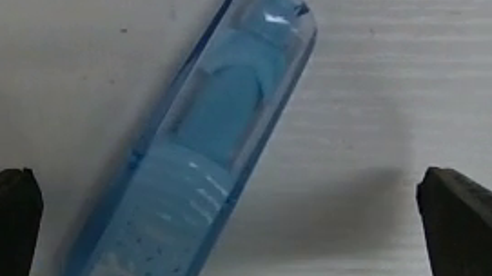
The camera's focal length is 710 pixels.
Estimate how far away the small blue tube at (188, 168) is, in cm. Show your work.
True size ≈ 2.4 cm
Edge pixels: (136, 141), (239, 195)
Size in the image = √((239 - 136)² + (195 - 141)²) = 116 px
Distance = focal length · true size / size in the image = 710 · 2.4 / 116 = 14.7 cm
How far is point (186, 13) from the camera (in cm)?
14.6
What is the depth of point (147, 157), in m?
0.14
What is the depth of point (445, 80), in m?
0.15
